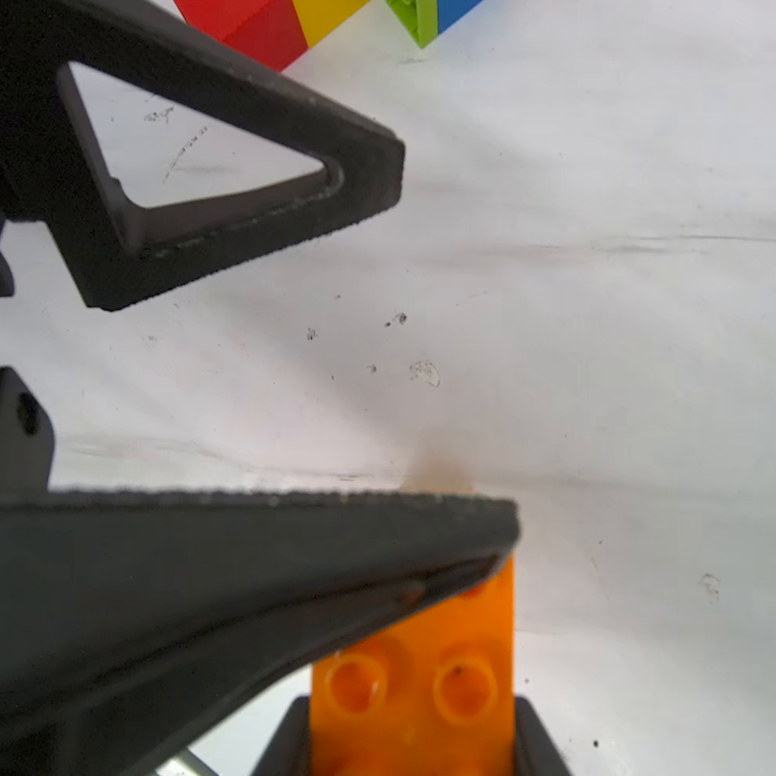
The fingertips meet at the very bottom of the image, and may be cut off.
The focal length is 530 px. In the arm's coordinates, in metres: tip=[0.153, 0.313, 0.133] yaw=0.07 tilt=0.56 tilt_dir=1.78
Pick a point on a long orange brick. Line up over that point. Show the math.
Long orange brick: pixel (411, 769)
Where the gripper would land: (412, 738)
Offset right in the picture ≈ 0.002 m
Offset up in the picture ≈ 0.004 m
Picture right, in the arm's axes = (cos(yaw), sin(yaw)) = (cos(0.07), sin(0.07)) = (0.998, 0.070)
Picture up, in the arm's axes = (-sin(yaw), cos(yaw)) = (-0.070, 0.998)
Move = offset right × picture right + offset up × picture up = 0.002 × (0.998, 0.070) + 0.004 × (-0.070, 0.998) = (0.002, 0.004) m
Target = tip + move = (0.153, 0.313) + (0.002, 0.004) = (0.155, 0.317) m
Distance to move = √(0.002² + 0.004²) = 0.004 m
Lined up before the move (within 0.02 m)? 0.004 < 0.02, so yes
